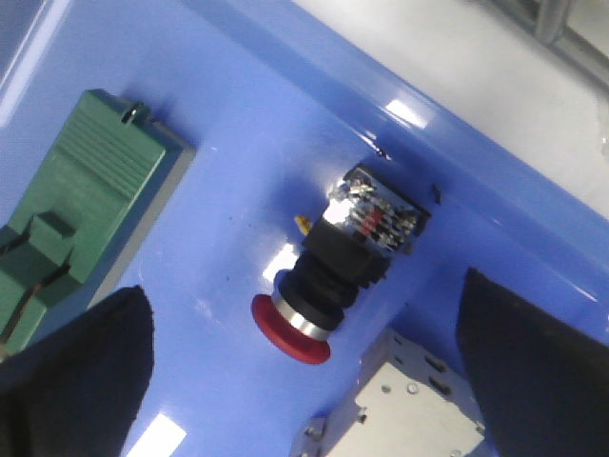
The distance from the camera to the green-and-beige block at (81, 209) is 20.3 cm.
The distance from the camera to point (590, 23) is 19.0 cm.
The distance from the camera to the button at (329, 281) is 18.4 cm.
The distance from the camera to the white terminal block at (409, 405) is 17.6 cm.
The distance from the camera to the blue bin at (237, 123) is 21.7 cm.
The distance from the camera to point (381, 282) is 21.0 cm.
